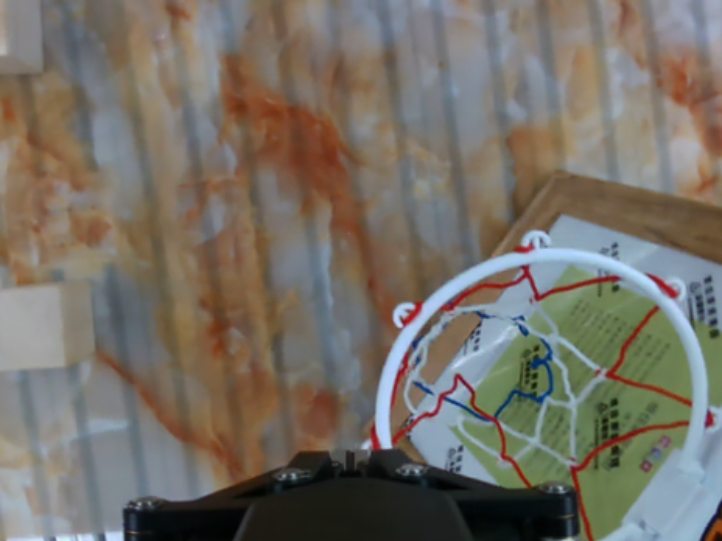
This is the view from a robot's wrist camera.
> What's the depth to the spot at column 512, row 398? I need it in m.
Approximately 0.449 meters
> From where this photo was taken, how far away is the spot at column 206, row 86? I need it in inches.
Approximately 21.5 inches
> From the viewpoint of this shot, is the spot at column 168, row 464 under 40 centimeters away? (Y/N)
N
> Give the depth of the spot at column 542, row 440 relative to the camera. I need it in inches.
Approximately 16.1 inches
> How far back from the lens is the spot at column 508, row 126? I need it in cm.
Approximately 55.2 centimeters
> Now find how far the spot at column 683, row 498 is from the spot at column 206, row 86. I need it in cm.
Approximately 42.9 centimeters
